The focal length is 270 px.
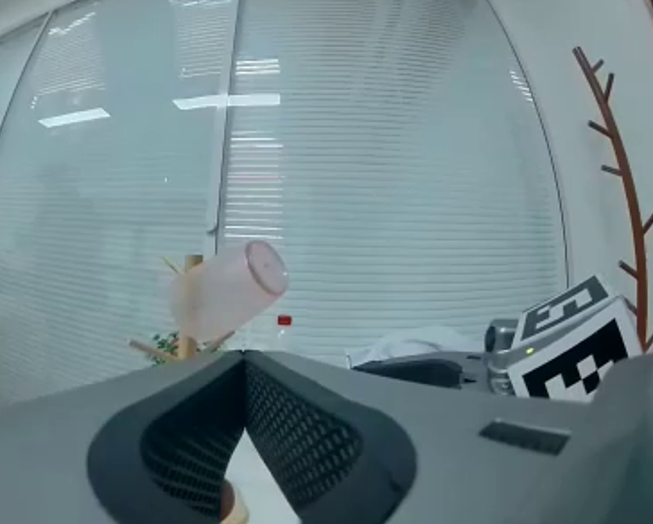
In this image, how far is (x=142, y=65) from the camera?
613 mm

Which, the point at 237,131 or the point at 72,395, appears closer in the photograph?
the point at 72,395

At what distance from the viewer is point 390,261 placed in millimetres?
709

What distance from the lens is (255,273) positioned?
0.680 feet

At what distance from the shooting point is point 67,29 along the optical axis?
55.0cm

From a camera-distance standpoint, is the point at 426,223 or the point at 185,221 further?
the point at 426,223

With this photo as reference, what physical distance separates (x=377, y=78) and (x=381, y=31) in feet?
0.701

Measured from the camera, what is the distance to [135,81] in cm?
61.0

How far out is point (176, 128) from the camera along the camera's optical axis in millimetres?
632

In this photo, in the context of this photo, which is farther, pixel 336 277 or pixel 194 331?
pixel 336 277

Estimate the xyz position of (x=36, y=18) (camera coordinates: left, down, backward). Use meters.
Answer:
(1.402, -1.220, -0.500)

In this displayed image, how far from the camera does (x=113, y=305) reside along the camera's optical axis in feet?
1.971

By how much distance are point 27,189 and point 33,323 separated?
0.479 m

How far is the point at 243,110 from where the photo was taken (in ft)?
2.190

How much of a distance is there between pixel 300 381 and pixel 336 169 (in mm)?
674

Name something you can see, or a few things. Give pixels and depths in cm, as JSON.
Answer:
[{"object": "pink cup", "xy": [246, 282], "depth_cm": 20.8}]

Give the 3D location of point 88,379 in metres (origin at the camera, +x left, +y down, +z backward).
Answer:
(0.652, 0.384, -0.581)

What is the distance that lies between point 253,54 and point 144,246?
2.256 feet
